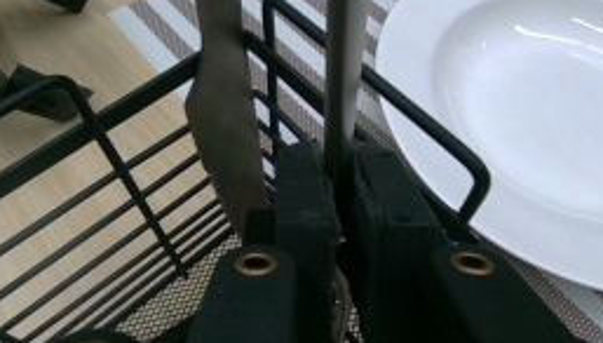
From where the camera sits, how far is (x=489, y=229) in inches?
8.16

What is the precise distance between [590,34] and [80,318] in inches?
12.02

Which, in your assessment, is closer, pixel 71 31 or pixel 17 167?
pixel 17 167

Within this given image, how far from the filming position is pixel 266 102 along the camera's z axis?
144mm

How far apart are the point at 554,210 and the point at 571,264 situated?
0.04 meters

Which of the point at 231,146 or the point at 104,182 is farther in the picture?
the point at 231,146

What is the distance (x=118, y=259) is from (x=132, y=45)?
0.14 meters

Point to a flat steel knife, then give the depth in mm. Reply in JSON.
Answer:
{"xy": [217, 57], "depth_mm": 124}

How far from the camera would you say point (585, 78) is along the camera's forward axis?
285 mm

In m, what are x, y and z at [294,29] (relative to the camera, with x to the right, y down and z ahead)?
(-0.004, -0.088, 0.311)

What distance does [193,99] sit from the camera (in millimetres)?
129

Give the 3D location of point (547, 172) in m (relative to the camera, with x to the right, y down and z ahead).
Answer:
(0.121, 0.000, 0.254)

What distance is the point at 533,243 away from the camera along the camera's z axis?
20.8 centimetres

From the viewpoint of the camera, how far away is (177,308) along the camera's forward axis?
0.728ft

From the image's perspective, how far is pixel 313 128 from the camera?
0.28m

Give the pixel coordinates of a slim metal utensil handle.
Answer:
(350, 8)

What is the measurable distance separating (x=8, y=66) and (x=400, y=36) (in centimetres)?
22.9

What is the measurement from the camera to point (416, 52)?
0.861 feet

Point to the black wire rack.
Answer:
(29, 219)

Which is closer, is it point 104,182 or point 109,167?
point 104,182
